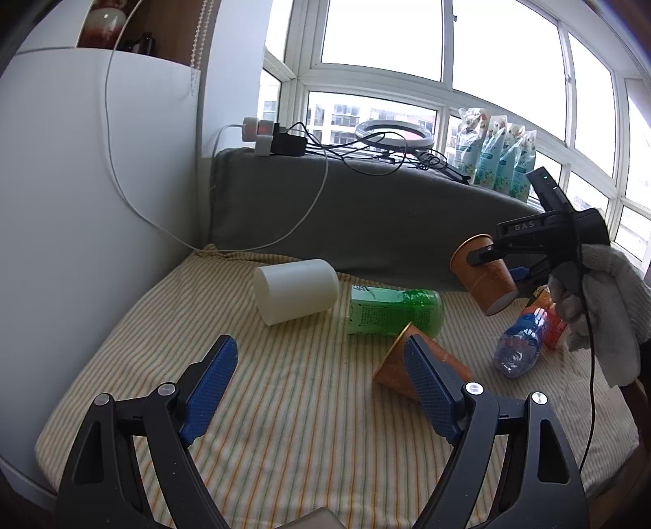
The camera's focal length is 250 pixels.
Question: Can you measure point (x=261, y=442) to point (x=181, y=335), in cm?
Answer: 16.8 cm

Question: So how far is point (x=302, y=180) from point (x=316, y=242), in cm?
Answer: 11.7 cm

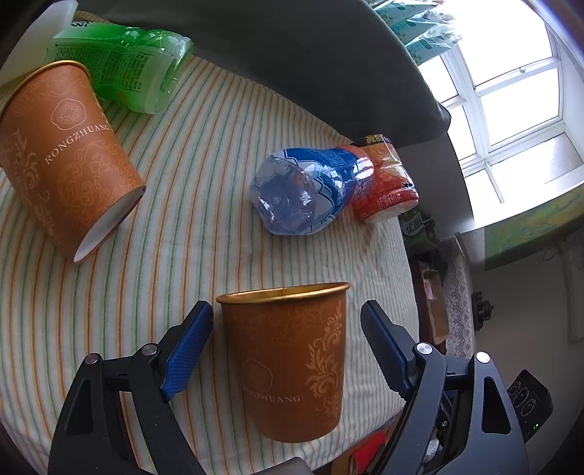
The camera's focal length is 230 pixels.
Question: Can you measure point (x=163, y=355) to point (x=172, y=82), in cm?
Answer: 16.0 cm

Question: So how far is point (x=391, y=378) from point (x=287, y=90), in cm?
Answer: 37.1 cm

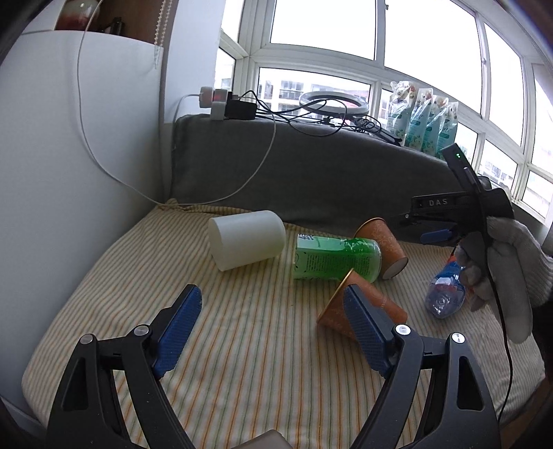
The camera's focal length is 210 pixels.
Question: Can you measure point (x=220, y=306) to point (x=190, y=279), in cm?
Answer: 6.1 cm

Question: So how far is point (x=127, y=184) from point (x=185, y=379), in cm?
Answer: 37.2 cm

